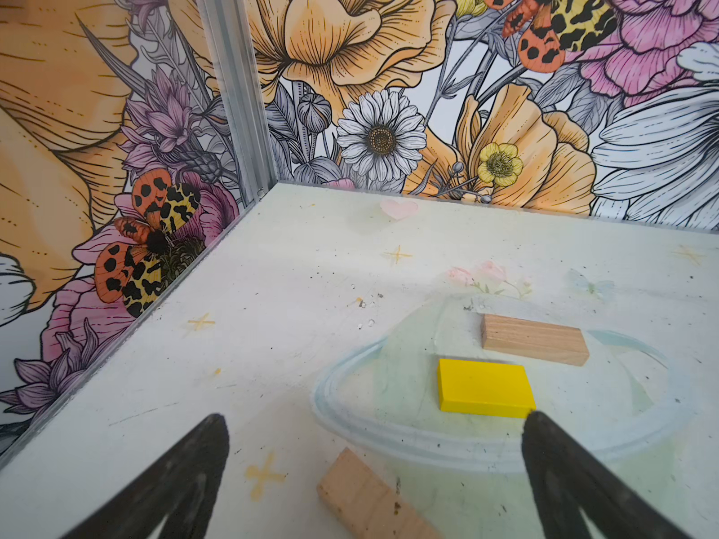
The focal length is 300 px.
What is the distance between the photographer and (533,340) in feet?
0.757

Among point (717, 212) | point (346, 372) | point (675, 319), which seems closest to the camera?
point (346, 372)

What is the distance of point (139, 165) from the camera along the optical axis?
0.314m

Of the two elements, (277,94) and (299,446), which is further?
(277,94)

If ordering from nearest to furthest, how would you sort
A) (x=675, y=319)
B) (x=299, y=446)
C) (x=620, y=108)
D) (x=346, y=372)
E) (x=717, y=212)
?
1. (x=299, y=446)
2. (x=346, y=372)
3. (x=675, y=319)
4. (x=620, y=108)
5. (x=717, y=212)

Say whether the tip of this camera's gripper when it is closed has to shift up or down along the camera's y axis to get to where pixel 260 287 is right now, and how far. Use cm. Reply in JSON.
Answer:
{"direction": "up", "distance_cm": 3.2}

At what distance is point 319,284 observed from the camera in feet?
0.986

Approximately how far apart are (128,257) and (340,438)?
272 mm

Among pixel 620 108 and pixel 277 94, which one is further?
pixel 277 94

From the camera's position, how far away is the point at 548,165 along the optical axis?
388 mm

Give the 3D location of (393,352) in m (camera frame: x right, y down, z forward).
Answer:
(0.028, 0.062, 0.243)

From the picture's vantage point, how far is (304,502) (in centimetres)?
17.6

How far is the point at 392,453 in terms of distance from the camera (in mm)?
191

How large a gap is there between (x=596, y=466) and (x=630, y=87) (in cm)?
42.3

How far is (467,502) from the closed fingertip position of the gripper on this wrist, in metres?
0.121

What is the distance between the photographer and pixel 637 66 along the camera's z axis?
0.999ft

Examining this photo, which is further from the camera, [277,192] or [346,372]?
[277,192]

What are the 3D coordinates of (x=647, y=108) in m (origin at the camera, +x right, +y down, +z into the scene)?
(0.332, -0.173, 0.323)

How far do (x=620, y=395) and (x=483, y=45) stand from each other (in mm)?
351

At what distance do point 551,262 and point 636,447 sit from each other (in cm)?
17.5

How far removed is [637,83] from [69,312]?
1.973 feet

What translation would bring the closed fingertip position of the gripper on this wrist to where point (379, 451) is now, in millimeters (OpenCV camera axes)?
(8, 58, 97)

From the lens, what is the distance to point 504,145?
15.30 inches

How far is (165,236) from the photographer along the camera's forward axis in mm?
355

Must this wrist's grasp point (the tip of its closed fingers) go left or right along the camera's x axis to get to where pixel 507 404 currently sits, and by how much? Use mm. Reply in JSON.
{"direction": "right", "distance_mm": 92}

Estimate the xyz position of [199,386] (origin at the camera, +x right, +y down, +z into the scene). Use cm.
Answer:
(-11.5, 7.8, 22.9)

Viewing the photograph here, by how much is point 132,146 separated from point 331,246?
21.0 centimetres
